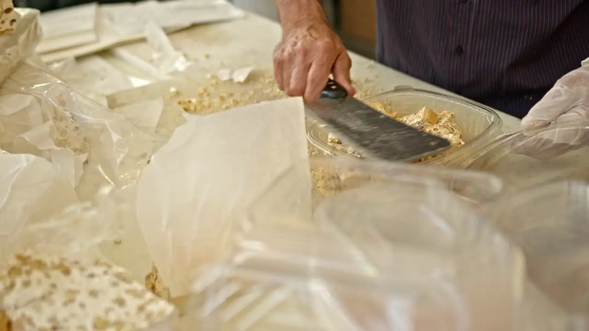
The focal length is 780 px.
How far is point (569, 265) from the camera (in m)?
0.66
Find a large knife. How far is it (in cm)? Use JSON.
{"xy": [370, 128], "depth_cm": 85.5}
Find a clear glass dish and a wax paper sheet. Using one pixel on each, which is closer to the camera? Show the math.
Clear glass dish: pixel (411, 104), depth ≈ 99.5 cm
Wax paper sheet: pixel (213, 182), depth ≈ 74.3 cm
Compare the depths: 74.3 < 99.5
Closer to the camera: wax paper sheet
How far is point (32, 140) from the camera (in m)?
0.89
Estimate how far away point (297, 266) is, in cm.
63.4
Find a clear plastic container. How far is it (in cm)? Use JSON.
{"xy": [322, 299], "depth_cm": 62.3}
